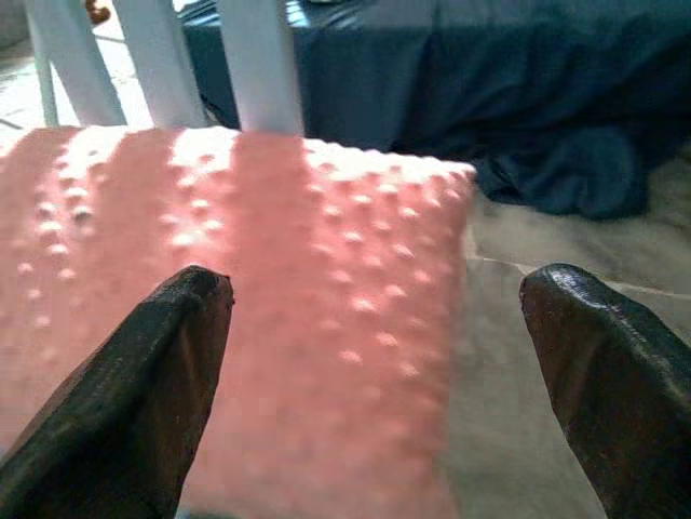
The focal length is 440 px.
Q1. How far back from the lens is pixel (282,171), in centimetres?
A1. Pixel (282,171) sits about 21.3 centimetres away.

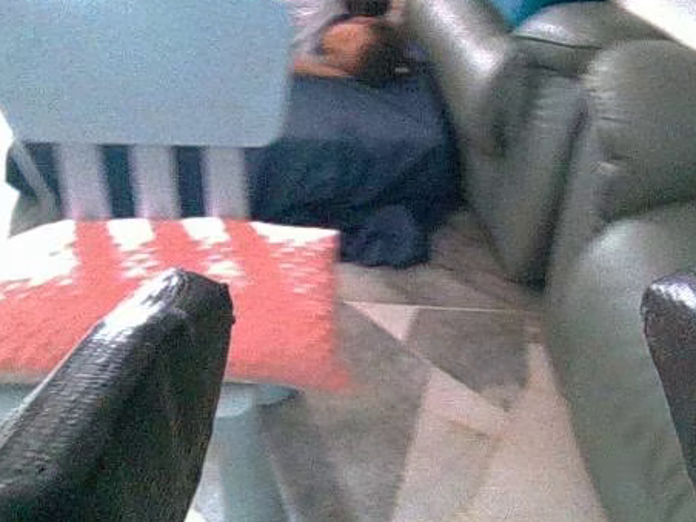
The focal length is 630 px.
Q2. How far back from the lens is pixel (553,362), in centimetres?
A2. Pixel (553,362) sits about 109.4 centimetres away.

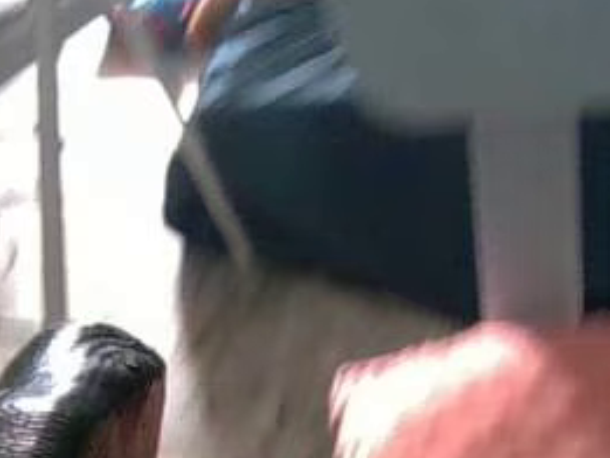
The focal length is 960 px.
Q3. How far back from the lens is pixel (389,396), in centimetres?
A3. Pixel (389,396) sits about 41.0 centimetres away.

